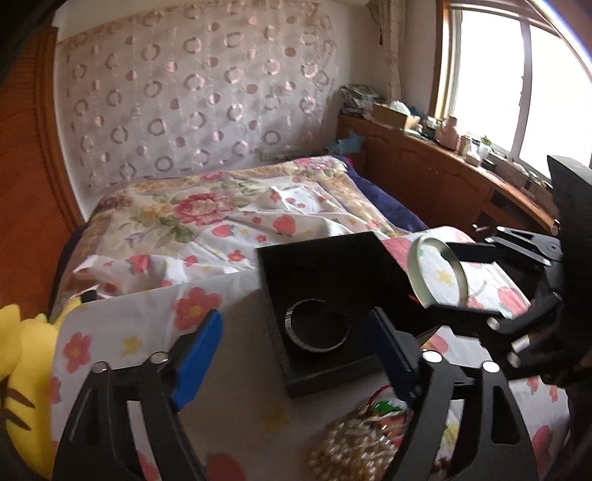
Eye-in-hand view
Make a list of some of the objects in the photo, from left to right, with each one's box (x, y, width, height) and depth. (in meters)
- floral bedspread: [54, 156, 352, 157], 0.717 m
- black open box: [257, 232, 177, 166], 0.250 m
- silver bracelet: [285, 298, 65, 55], 0.189 m
- wooden cabinet: [337, 116, 217, 122], 1.222 m
- wooden door: [364, 135, 36, 60], 1.555 m
- cardboard box: [372, 104, 48, 26], 1.439 m
- wooden door: [389, 148, 49, 79], 1.337 m
- wooden door: [431, 158, 59, 78], 1.044 m
- pink bottle: [437, 116, 23, 35], 1.169 m

